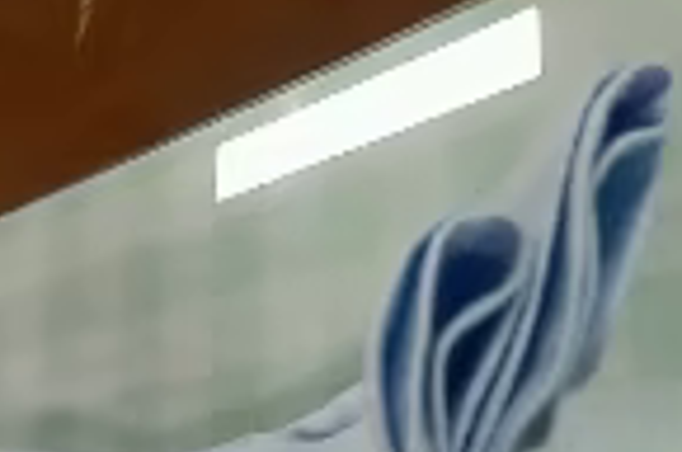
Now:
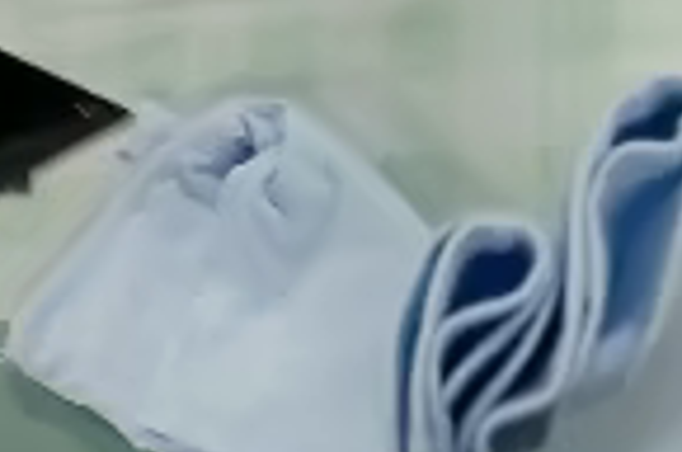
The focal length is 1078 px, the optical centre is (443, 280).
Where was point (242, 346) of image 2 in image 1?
out of view
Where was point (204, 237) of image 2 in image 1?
out of view
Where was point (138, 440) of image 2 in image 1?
out of view
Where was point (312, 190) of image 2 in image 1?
out of view
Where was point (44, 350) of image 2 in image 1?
out of view
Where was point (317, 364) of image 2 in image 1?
out of view
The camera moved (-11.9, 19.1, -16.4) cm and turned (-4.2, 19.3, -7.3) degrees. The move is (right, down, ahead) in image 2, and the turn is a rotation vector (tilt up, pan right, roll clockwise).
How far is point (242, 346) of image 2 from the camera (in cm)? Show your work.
Match in image 1: out of view, so can't triangulate
Estimated depth ≈ 54.2 cm
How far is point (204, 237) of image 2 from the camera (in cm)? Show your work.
Match in image 1: out of view, so can't triangulate
Estimated depth ≈ 56.1 cm
